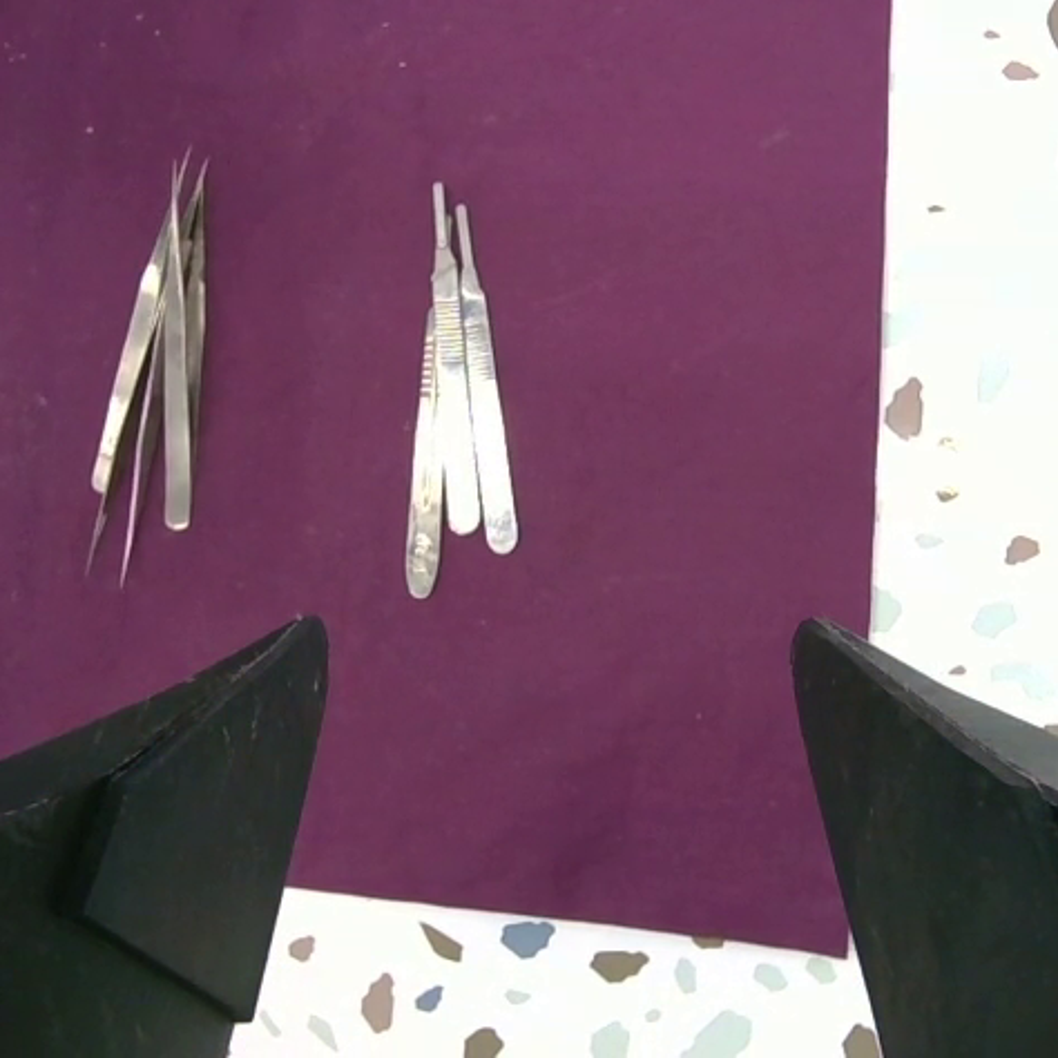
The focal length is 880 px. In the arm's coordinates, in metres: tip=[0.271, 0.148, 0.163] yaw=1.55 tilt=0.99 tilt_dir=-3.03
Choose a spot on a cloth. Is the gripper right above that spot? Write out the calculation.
Cloth: pixel (561, 739)
Going straight down, the gripper lands at: (651, 633)
Error right in the image ≈ -0.030 m
Error up in the image ≈ -0.036 m
Image right, in the arm's axes = (cos(yaw), sin(yaw)) = (cos(1.55), sin(1.55)) = (0.021, 1.000)
Image up, in the arm's axes = (-sin(yaw), cos(yaw)) = (-1.000, 0.021)
Move = error right × image right + error up × image up = -0.030 × (0.021, 1.000) + (-0.036) × (-1.000, 0.021) = (0.035, -0.031) m
Goal = tip + move = (0.271, 0.148) + (0.035, -0.031) = (0.306, 0.117) m
Length of the move = √(0.035² + (-0.031)²) = 0.047 m
Lined up (within 0.02 m)? 0.047 ≥ 0.02, so no
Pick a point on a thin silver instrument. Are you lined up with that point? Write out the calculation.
Thin silver instrument: pixel (487, 416)
Going straight down, the gripper lands at: (651, 633)
Error right in the image ≈ -0.056 m
Error up in the image ≈ 0.074 m
Image right, in the arm's axes = (cos(yaw), sin(yaw)) = (cos(1.55), sin(1.55)) = (0.021, 1.000)
Image up, in the arm's axes = (-sin(yaw), cos(yaw)) = (-1.000, 0.021)
Move = error right × image right + error up × image up = -0.056 × (0.021, 1.000) + 0.074 × (-1.000, 0.021) = (-0.075, -0.054) m
Goal = tip + move = (0.271, 0.148) + (-0.075, -0.054) = (0.196, 0.094) m
Length of the move = √((-0.075)² + (-0.054)²) = 0.092 m
Lined up (within 0.02 m)? 0.092 ≥ 0.02, so no
